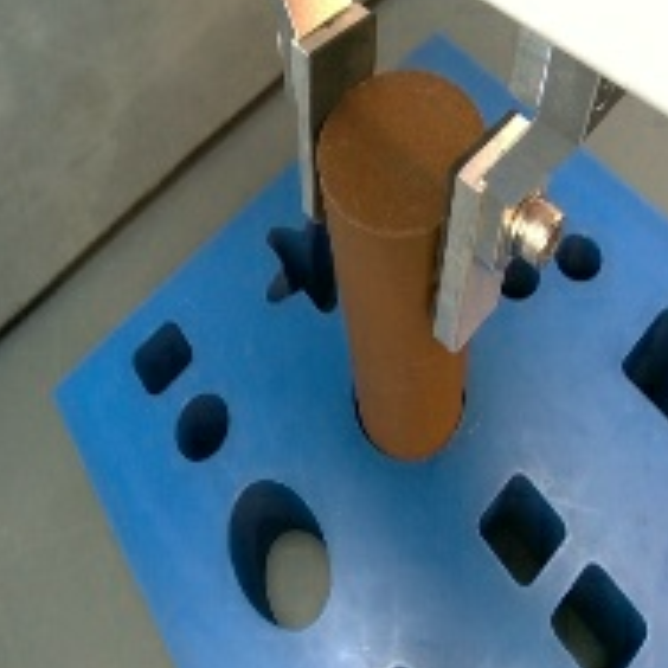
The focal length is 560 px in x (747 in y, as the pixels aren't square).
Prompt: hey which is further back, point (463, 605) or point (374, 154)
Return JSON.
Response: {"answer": "point (463, 605)"}

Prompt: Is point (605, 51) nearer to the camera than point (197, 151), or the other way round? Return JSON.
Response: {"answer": "point (605, 51)"}

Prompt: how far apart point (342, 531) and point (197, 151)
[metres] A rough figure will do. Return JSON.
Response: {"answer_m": 0.23}

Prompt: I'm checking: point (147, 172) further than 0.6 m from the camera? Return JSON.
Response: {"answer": false}

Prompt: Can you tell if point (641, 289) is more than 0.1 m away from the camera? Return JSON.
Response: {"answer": true}

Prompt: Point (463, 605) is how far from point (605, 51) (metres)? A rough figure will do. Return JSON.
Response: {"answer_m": 0.15}

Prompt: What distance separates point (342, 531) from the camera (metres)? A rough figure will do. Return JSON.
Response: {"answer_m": 0.20}

